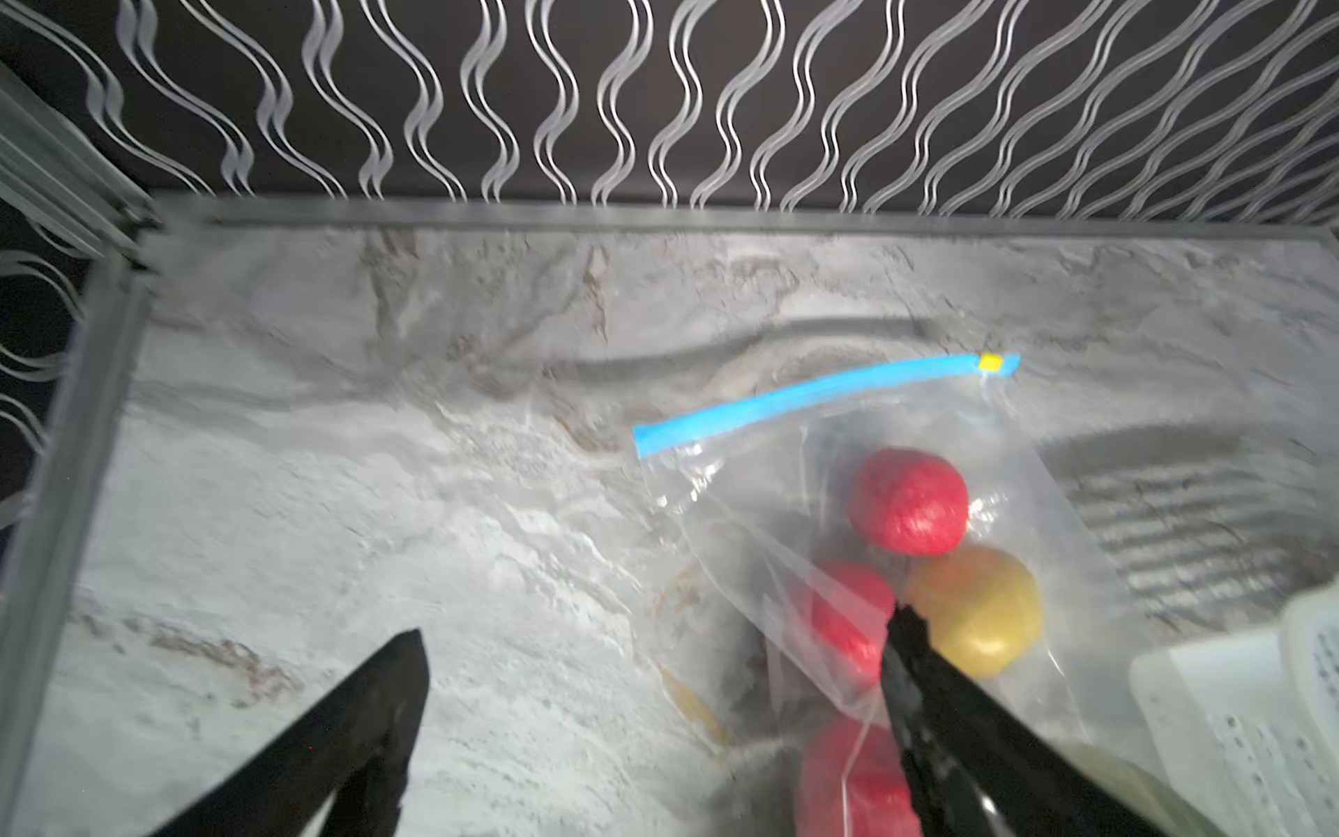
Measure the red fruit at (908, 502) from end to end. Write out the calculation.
Actual span ≈ 5.2 cm
Edges: (900, 551), (917, 450)
Span in pixels = √((917 − 900)² + (551 − 450)²) = 102 px
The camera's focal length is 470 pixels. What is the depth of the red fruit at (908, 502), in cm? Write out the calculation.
Distance = focal length × actual span ÷ span in pixels = 470 × 5.2 ÷ 102 = 24.0 cm
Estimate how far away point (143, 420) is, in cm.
24.9
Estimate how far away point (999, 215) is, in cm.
46.0
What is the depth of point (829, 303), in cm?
35.9
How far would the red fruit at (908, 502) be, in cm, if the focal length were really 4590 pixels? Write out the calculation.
Distance = focal length × actual span ÷ span in pixels = 4590 × 5.2 ÷ 102 = 234.0 cm
